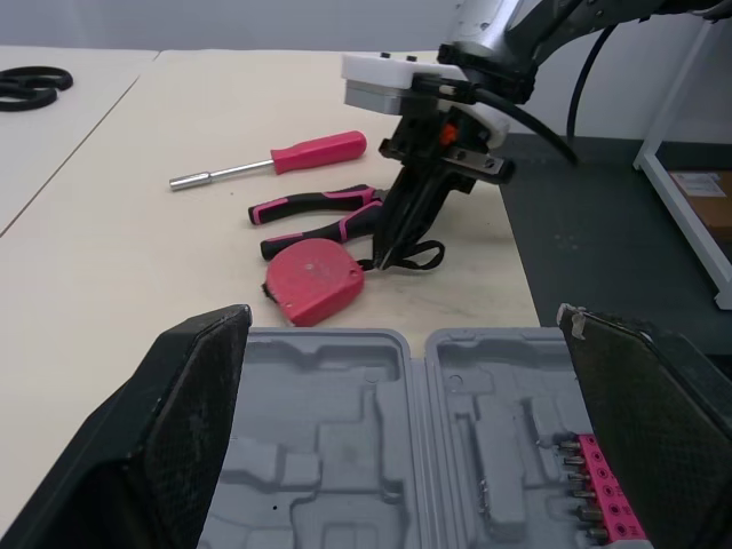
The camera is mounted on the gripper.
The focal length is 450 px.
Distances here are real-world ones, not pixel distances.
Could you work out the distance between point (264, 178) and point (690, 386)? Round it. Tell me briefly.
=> Estimated: 0.37 m.
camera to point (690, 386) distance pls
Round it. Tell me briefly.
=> Looks like 0.06 m.
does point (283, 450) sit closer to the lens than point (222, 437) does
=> nope
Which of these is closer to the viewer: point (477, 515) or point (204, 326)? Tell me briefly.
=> Going with point (204, 326).
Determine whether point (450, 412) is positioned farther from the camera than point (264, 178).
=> nope
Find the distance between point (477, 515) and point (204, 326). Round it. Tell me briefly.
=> roughly 0.17 m
